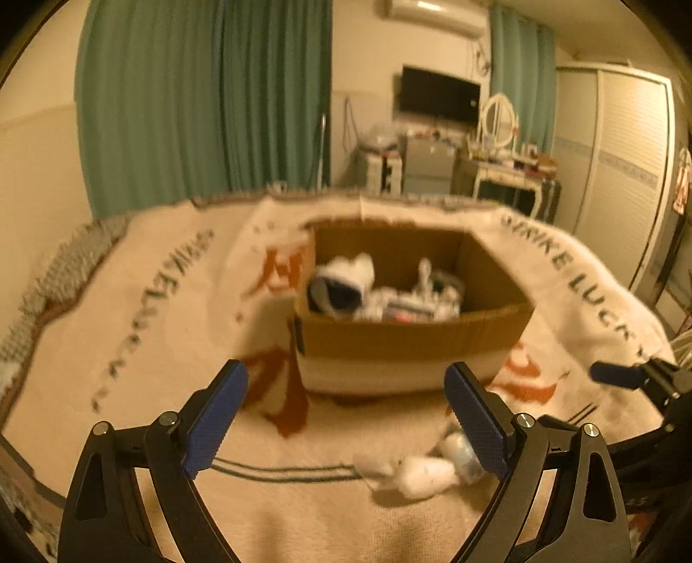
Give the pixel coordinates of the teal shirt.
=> Not found
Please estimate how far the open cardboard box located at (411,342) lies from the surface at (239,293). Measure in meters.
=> 0.280 m
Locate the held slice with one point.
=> Not in frame
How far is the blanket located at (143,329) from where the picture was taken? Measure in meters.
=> 0.266 m
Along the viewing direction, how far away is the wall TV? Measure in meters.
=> 1.631 m
